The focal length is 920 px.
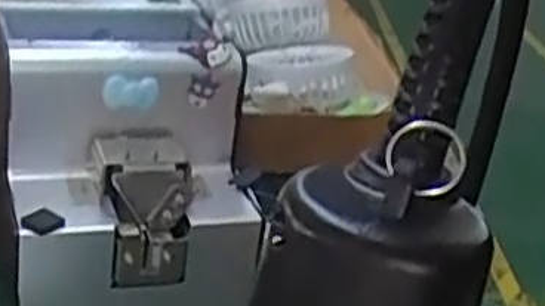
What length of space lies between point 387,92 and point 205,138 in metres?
0.344

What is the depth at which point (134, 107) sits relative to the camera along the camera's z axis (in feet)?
1.567

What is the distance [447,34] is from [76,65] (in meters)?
0.328

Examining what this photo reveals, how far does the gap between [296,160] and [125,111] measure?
23.0 centimetres

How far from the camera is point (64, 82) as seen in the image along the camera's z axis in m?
0.456

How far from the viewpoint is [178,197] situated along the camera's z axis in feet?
1.517

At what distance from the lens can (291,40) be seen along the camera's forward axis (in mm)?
801

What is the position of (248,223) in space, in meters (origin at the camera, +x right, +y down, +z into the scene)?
(-0.012, 0.036, 0.466)

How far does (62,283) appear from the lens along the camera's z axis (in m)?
0.442

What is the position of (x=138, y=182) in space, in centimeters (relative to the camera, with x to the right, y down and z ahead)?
(-6.6, 1.5, 45.3)

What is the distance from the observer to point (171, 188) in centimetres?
46.1

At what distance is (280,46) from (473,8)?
0.639m

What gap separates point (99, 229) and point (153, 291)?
0.048m

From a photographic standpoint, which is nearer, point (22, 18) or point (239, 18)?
point (22, 18)

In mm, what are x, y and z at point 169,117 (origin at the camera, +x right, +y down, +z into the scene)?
(-55, -19, 487)

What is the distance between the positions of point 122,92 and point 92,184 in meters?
0.050

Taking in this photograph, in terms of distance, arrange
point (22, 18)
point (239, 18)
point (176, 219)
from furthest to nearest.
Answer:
point (239, 18) > point (22, 18) > point (176, 219)

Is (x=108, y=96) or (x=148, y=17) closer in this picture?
(x=108, y=96)

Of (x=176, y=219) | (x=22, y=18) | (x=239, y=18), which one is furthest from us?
(x=239, y=18)

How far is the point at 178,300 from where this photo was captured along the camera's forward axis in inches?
18.55

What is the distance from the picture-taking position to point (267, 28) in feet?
2.649

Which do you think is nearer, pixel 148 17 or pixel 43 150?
pixel 43 150

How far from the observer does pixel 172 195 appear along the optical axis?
461 mm
